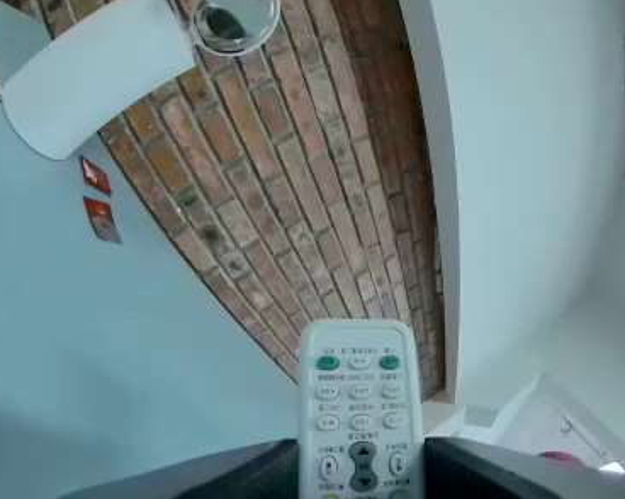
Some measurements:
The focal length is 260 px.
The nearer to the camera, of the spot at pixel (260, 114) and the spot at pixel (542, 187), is the spot at pixel (260, 114).
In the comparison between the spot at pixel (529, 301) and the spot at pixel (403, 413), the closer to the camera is the spot at pixel (403, 413).
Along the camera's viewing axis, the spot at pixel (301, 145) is 593 mm out.
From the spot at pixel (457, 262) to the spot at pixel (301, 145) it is 564 mm.
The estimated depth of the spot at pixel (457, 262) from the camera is 729 mm.
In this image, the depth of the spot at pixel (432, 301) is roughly 961 mm.
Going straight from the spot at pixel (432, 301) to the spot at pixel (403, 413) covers 1009 mm.
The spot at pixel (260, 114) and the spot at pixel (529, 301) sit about 1464 mm from each other.
